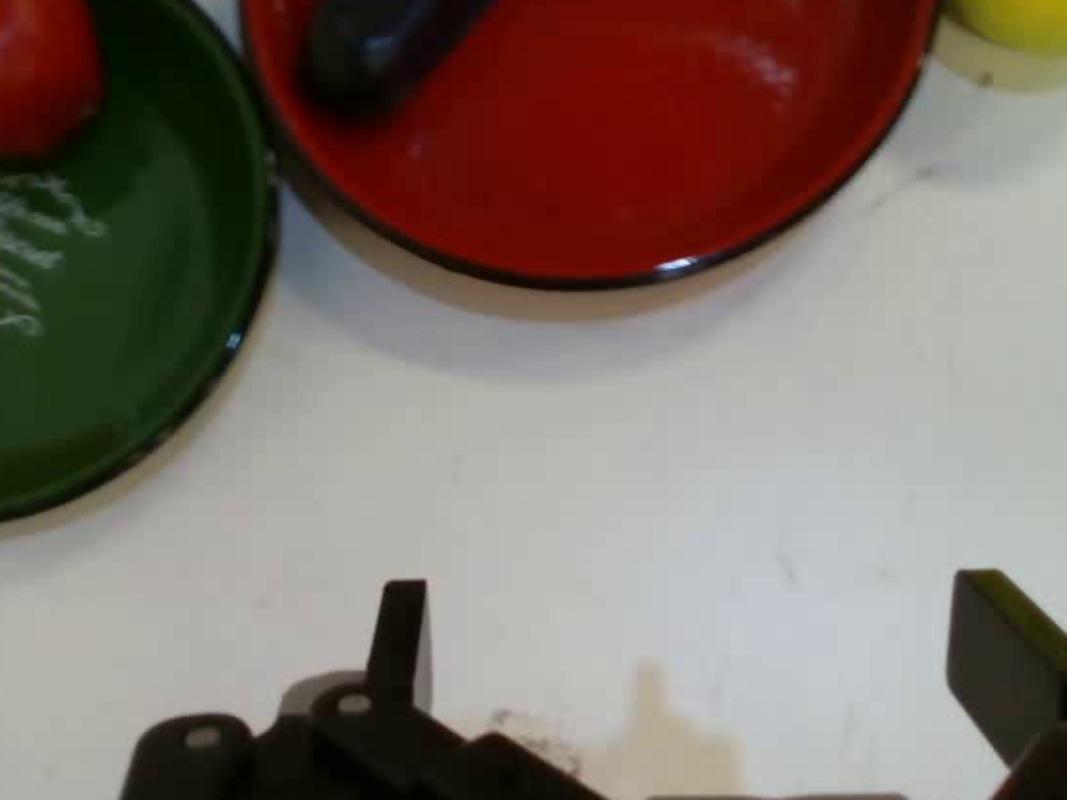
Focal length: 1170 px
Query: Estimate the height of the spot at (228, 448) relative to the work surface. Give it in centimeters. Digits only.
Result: 0.0
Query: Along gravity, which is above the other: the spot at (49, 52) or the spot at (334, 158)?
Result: spot at (49, 52)
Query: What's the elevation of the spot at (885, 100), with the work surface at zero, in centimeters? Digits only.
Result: 3.5
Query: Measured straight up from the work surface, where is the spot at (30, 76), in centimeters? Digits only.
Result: 4.8
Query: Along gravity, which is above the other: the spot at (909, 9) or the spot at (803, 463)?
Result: spot at (909, 9)
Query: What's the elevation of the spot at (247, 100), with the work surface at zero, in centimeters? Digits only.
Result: 3.2
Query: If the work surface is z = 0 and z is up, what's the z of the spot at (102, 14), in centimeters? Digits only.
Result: 1.8
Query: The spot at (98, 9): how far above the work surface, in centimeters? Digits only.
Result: 1.8
